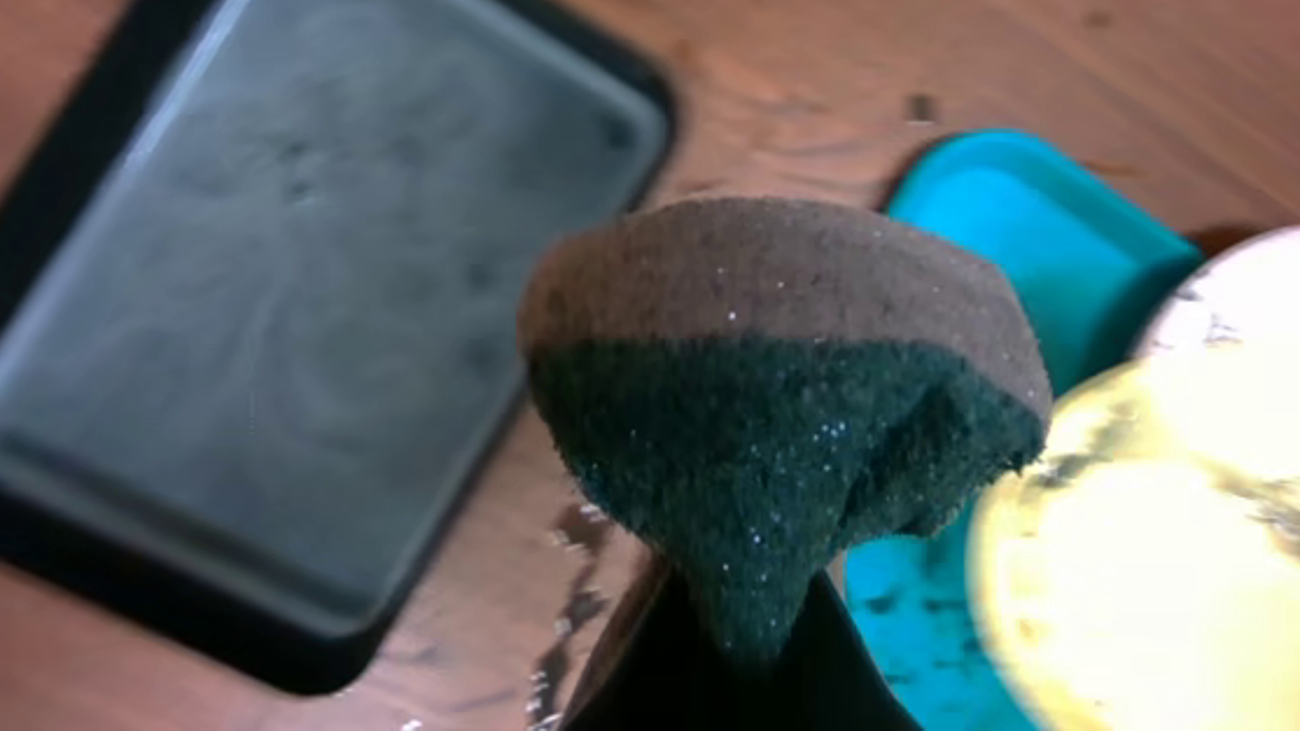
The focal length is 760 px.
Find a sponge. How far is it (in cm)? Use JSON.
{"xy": [790, 372], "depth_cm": 6.5}
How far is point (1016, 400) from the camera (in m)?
0.077
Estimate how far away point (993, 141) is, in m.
0.330
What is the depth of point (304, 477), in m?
0.300
